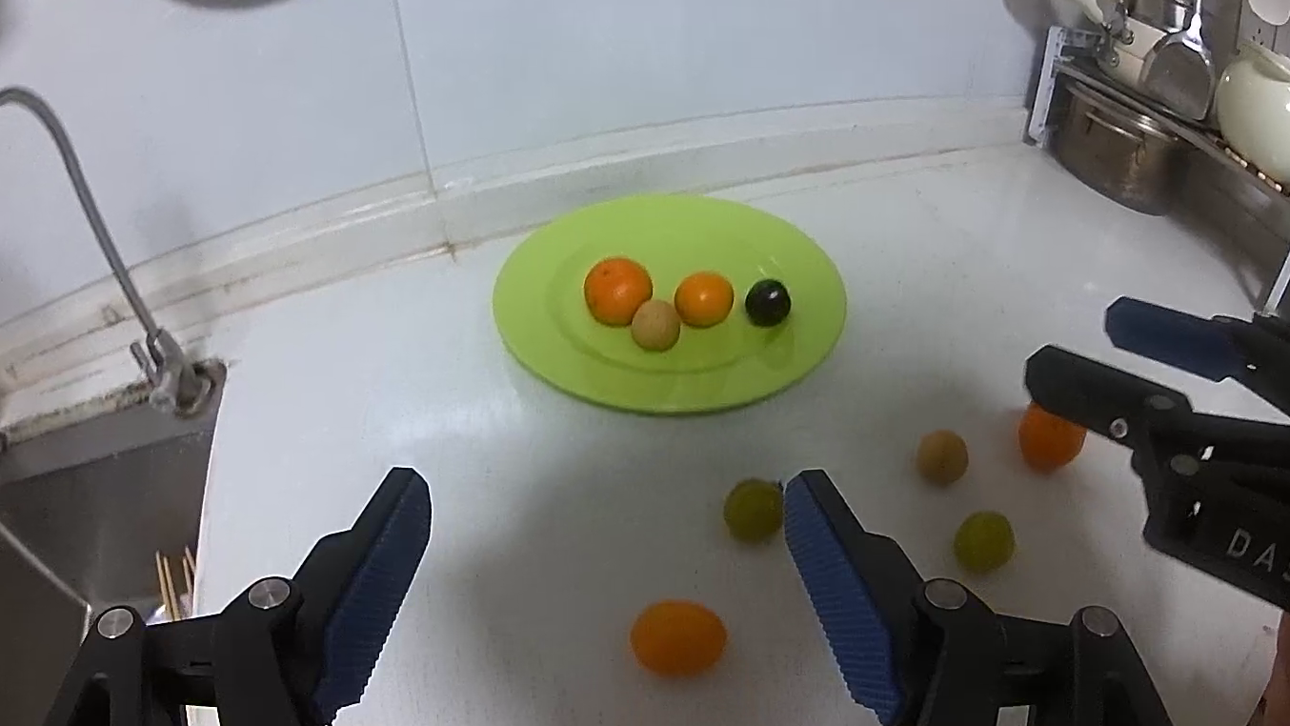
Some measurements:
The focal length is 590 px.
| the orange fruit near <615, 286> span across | 3.6cm |
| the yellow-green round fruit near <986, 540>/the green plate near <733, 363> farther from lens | The green plate |
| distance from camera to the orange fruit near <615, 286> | 34.0cm |
